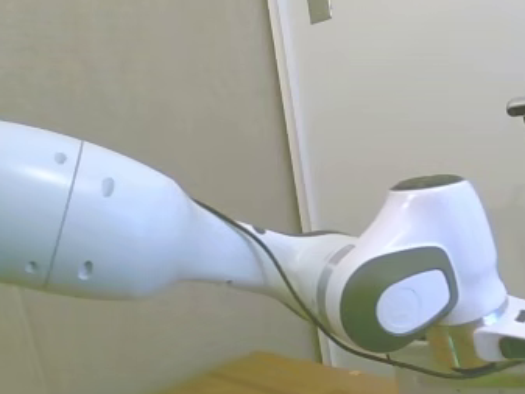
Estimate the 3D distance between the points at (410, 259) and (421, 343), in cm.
16.4
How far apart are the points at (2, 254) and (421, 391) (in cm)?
42.5
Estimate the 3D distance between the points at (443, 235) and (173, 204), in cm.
23.0
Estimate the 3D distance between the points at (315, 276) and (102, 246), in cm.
20.6
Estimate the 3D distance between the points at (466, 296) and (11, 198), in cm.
36.7
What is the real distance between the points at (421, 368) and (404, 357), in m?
0.021
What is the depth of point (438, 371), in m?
0.646
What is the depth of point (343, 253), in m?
0.546
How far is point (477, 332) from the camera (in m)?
0.571
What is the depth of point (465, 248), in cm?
54.8
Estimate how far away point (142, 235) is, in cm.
41.3
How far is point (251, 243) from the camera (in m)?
0.575
